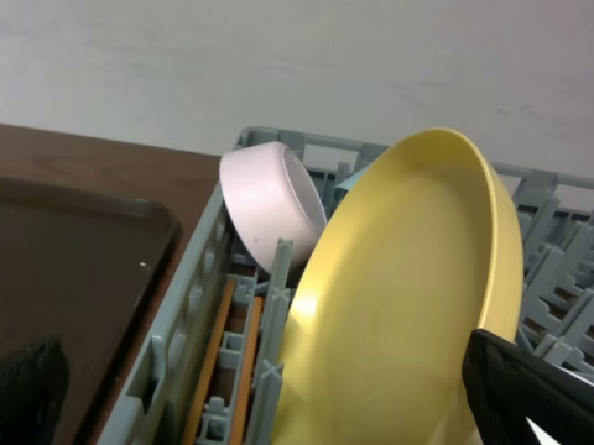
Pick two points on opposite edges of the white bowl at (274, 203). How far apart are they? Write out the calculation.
Physical span ≈ 10.1 cm
Edge pixels: (248, 148), (300, 264)
Span in the image = sqrt((300 - 248)^2 + (264 - 148)^2) = 127 px
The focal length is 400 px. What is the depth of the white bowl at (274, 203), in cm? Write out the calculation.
Distance = focal length * physical span / span in the image = 400 * 10.1 / 127 = 31.8 cm
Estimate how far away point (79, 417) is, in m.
0.246
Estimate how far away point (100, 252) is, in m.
0.383
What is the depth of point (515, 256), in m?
0.122
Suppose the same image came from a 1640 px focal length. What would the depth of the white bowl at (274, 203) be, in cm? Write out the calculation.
Distance = focal length * physical span / span in the image = 1640 * 10.1 / 127 = 130.4 cm
